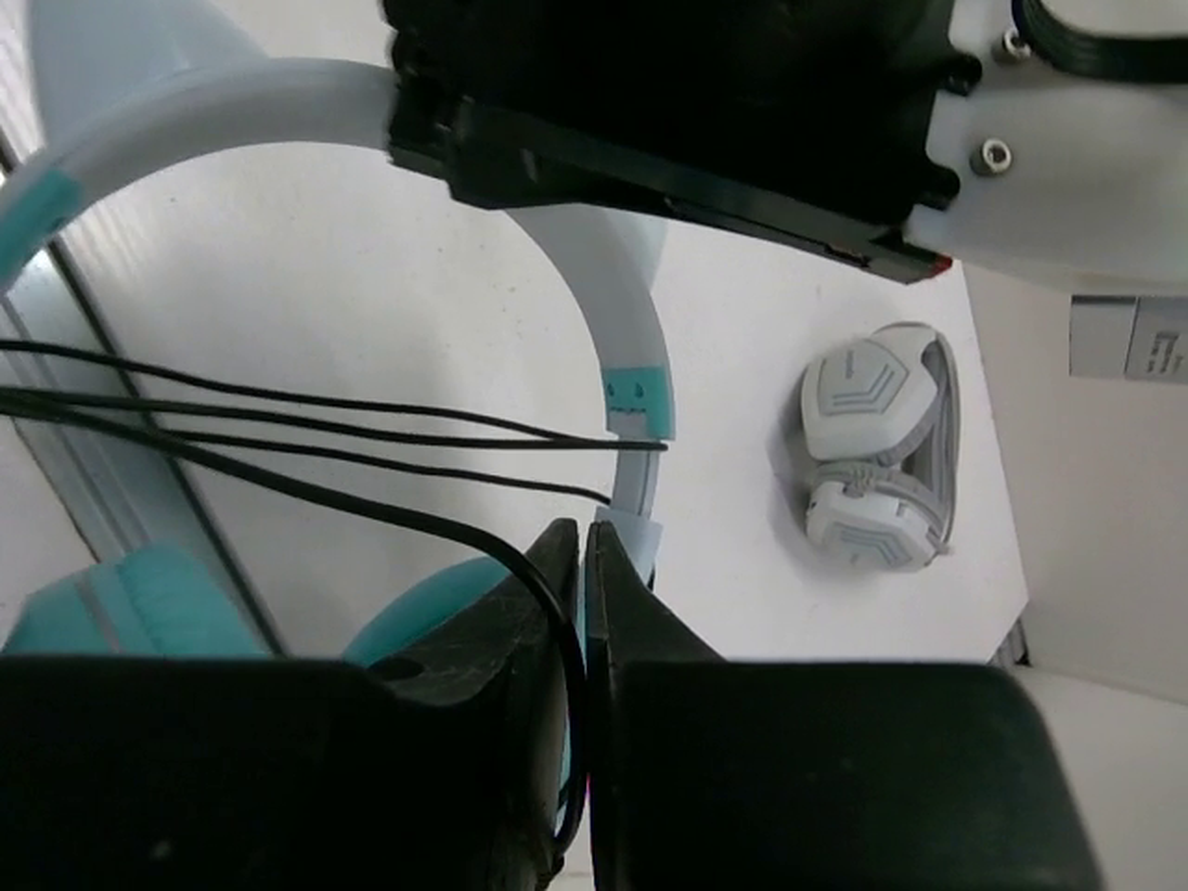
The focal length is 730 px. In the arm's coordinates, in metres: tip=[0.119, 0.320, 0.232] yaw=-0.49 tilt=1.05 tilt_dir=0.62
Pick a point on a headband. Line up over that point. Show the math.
Headband: at (628, 327)
Where the gripper would land: (296, 492)
Offset right in the image ≈ 0.048 m
Offset up in the image ≈ 0.054 m
Image right, in the arm's axes = (cos(yaw), sin(yaw)) = (cos(-0.49), sin(-0.49)) = (0.882, -0.471)
Image up, in the arm's axes = (-sin(yaw), cos(yaw)) = (0.471, 0.882)
Move = offset right × image right + offset up × image up = 0.048 × (0.882, -0.471) + 0.054 × (0.471, 0.882) = (0.068, 0.025) m
Target = tip + move = (0.119, 0.320) + (0.068, 0.025) = (0.187, 0.345) m
Distance to move = √(0.068² + 0.025²) = 0.072 m
Already lined up (within 0.02 m)? 0.072 ≥ 0.02, so no
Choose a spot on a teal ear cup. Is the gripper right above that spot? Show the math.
Teal ear cup: at (420, 613)
Where the gripper would land: (296, 492)
Offset right in the image ≈ -0.003 m
Offset up in the image ≈ -0.029 m
Image right, in the arm's axes = (cos(yaw), sin(yaw)) = (cos(-0.49), sin(-0.49)) = (0.882, -0.471)
Image up, in the arm's axes = (-sin(yaw), cos(yaw)) = (0.471, 0.882)
Move = offset right × image right + offset up × image up = -0.003 × (0.882, -0.471) + (-0.029) × (0.471, 0.882) = (-0.016, -0.024) m
Target = tip + move = (0.119, 0.320) + (-0.016, -0.024) = (0.103, 0.296) m
Distance to move = √((-0.016)² + (-0.024)²) = 0.029 m
Lined up (within 0.02 m)? 0.029 ≥ 0.02, so no
